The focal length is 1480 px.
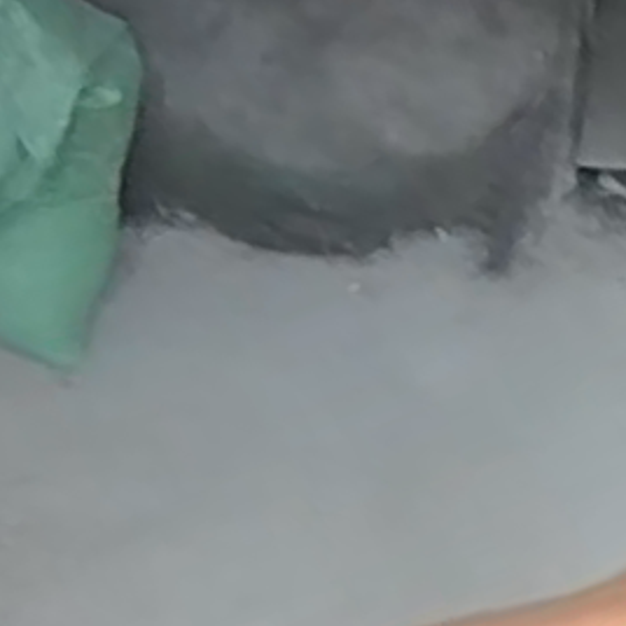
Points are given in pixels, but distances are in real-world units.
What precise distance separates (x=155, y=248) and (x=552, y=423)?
1.945 ft

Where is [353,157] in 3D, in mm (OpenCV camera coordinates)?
(54, -206, 1967)

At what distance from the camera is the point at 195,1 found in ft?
5.977

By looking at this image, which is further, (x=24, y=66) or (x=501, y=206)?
(x=501, y=206)

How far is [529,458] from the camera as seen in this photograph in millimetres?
1930

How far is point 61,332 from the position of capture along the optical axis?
2077 mm

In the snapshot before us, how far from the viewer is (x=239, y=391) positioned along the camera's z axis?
1.957 m

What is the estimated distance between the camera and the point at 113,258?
2031 mm

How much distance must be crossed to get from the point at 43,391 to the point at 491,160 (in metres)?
0.660

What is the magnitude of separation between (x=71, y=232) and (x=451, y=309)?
51.9 cm

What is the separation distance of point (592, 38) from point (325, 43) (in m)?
0.327

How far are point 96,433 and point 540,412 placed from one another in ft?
1.905

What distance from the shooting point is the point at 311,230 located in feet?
6.651

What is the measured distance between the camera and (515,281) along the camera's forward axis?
1.992 m

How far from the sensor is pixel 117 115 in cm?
180.3

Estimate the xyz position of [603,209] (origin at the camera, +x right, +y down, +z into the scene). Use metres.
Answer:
(0.383, -0.137, 1.944)

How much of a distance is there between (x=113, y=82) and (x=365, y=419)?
554 mm

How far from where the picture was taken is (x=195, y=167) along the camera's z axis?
2.012 metres

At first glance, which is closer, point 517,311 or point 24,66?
point 24,66

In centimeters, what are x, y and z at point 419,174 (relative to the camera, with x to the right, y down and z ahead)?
(14.1, -18.5, 196.6)

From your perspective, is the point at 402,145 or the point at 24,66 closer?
the point at 24,66
